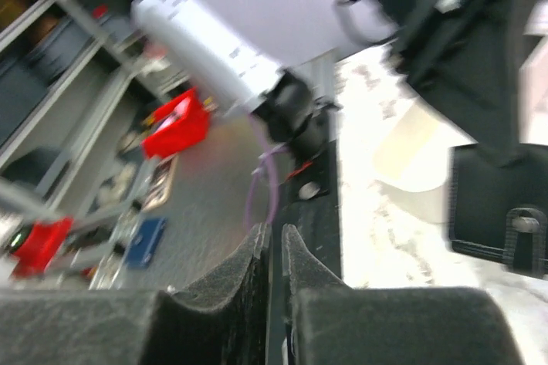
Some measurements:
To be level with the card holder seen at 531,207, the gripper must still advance 0.039 m.
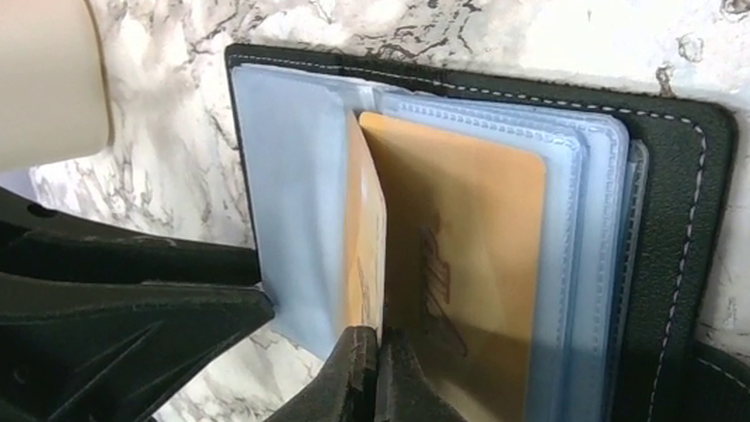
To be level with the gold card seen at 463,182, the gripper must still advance 0.014 m.
